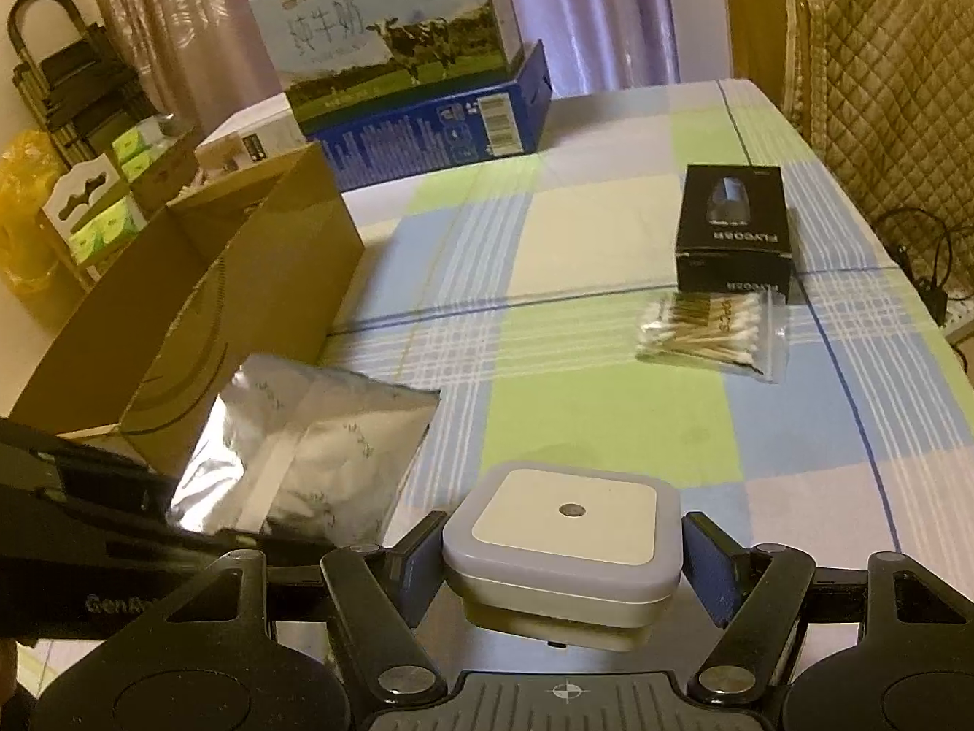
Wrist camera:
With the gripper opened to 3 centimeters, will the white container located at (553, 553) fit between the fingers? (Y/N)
N.
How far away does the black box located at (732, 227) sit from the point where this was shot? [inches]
About 14.1 inches.
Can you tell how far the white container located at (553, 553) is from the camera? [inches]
About 4.2 inches.
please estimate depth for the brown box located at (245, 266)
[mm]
About 323 millimeters.
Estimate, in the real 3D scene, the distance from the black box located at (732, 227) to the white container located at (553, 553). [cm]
About 31.3 centimeters.
